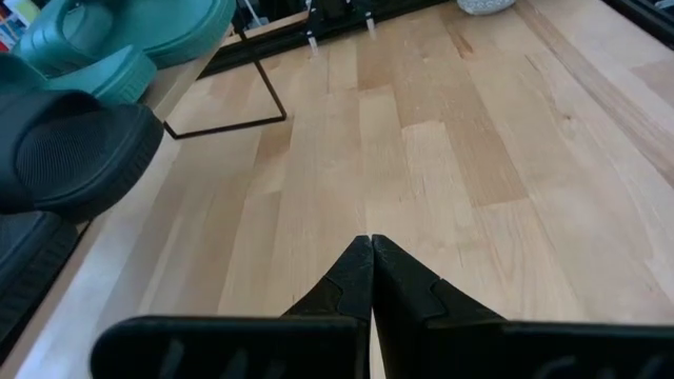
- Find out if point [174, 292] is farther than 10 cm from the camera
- yes
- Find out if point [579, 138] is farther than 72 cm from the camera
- no
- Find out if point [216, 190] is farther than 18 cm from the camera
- yes
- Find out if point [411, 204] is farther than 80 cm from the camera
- no
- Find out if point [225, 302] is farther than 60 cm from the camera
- no
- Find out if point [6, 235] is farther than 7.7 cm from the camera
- yes
